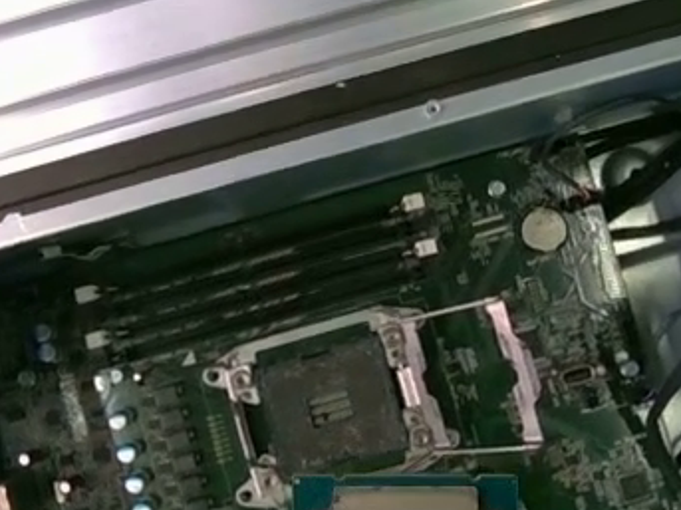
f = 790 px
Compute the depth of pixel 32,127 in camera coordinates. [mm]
385 millimetres.

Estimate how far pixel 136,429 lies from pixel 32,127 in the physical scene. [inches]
6.1 inches.

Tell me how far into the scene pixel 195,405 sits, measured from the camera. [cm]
35.3 centimetres.

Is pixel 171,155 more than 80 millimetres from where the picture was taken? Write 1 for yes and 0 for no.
1

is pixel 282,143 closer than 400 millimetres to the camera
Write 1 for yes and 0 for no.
1

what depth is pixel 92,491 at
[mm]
352 millimetres.

